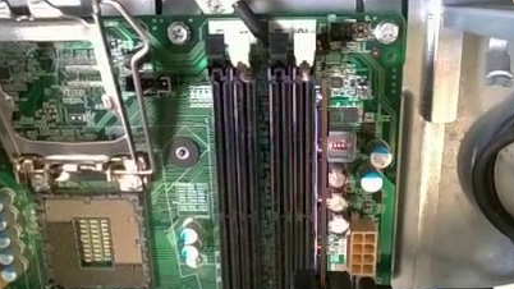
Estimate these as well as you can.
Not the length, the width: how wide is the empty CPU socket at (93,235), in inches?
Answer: 1.6in
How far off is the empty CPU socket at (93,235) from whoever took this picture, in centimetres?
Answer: 19.8cm
